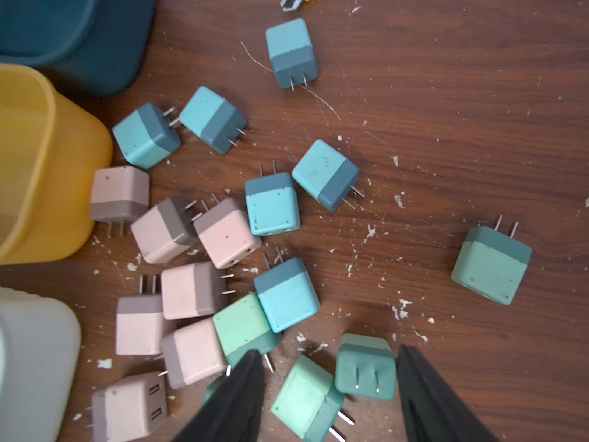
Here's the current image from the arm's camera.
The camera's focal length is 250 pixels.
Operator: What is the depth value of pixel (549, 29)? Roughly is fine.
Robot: ~0.23 m
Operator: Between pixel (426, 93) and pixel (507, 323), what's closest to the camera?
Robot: pixel (507, 323)
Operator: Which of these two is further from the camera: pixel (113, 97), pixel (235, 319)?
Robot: pixel (113, 97)
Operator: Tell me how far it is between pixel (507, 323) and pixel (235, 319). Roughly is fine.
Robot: ~0.23 m
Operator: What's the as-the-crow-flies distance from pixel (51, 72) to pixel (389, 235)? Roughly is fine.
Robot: ~0.35 m
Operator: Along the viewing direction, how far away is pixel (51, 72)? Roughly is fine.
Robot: ~0.26 m
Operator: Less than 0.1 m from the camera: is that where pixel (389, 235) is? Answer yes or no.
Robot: no
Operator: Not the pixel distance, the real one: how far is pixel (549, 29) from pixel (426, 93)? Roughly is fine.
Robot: ~0.15 m
